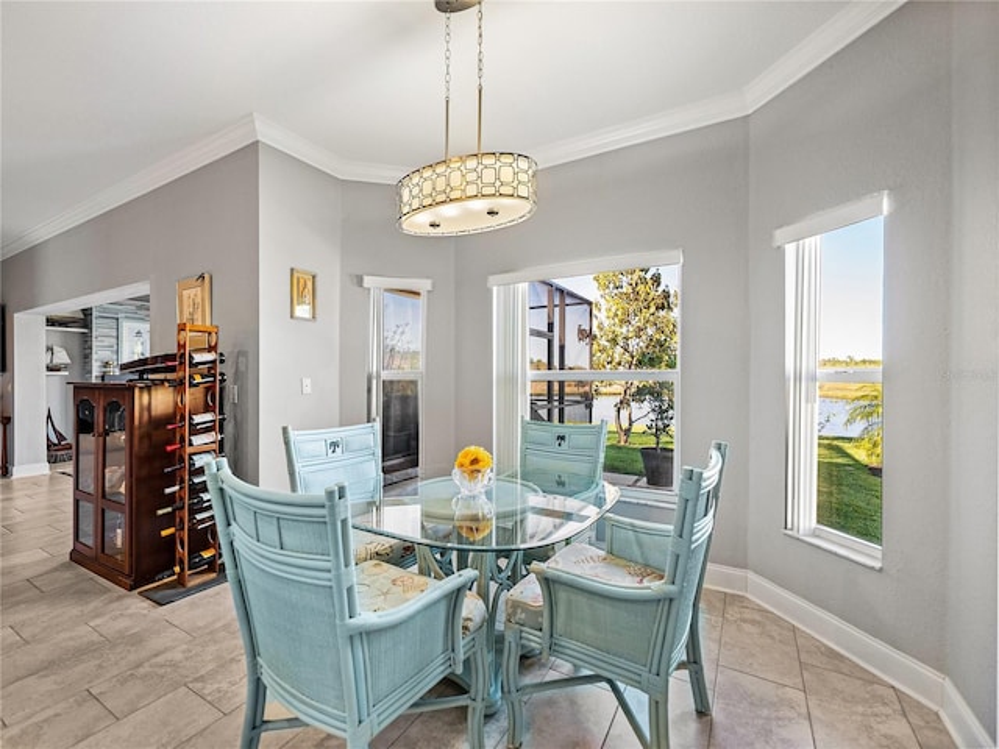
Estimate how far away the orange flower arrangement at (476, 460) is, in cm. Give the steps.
Edge pixels: (454, 462), (493, 462)
Real size ≈ 17.0 cm
Size in pixels = 493 - 454 = 39 px
Focal length ≈ 470 px
Distance from the camera = focal length * real size / size in pixels = 470 * 17.0 / 39 = 204.9 cm
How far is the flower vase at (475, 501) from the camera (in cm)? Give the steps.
Edge pixels: (472, 474), (473, 543)
Real size ≈ 29.9 cm
Size in pixels = sqrt((473 - 472)^2 + (543 - 474)^2) = 69 px
Distance from the camera = focal length * real size / size in pixels = 470 * 29.9 / 69 = 203.7 cm
